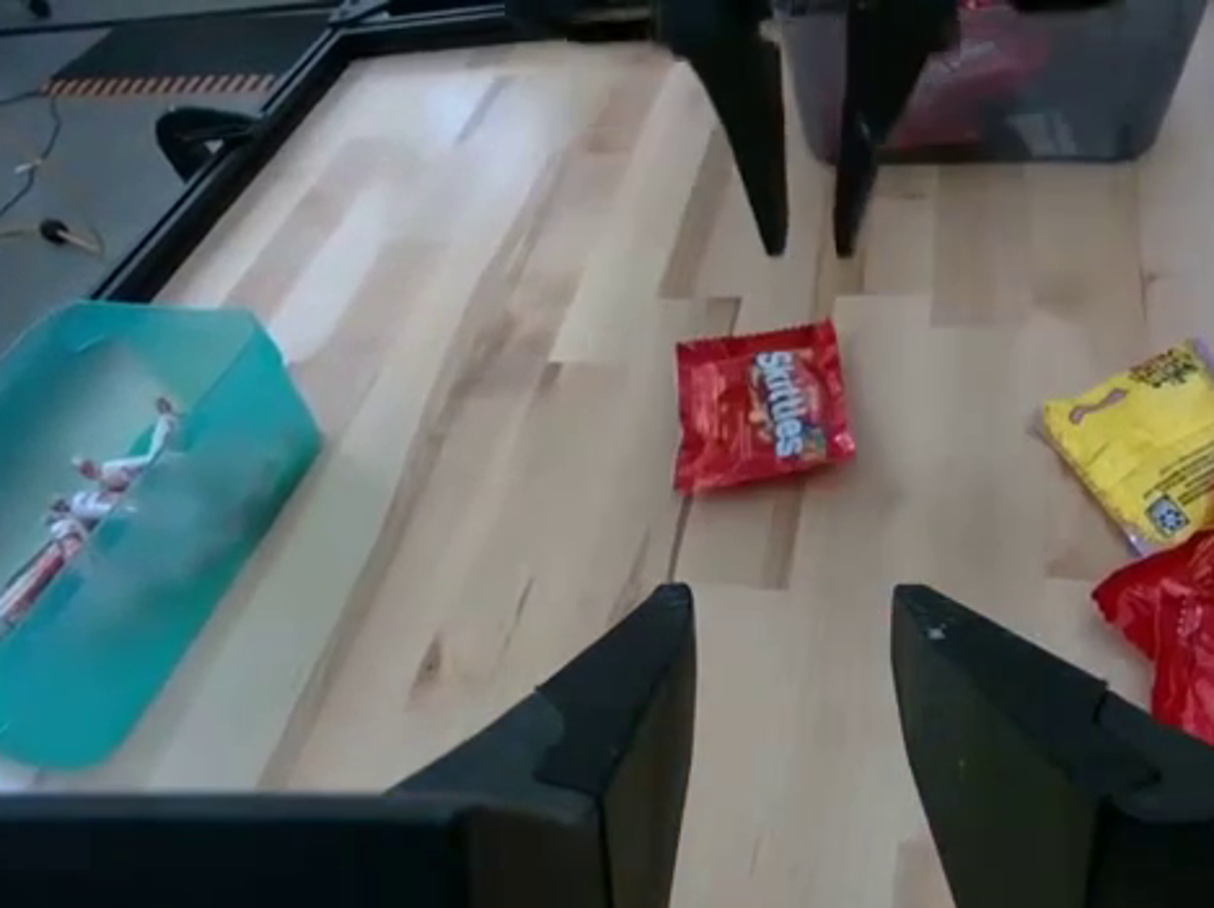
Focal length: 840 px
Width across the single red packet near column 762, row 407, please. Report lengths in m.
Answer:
That'd be about 0.068 m.
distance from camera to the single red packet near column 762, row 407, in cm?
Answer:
It's roughly 33.5 cm from the lens.
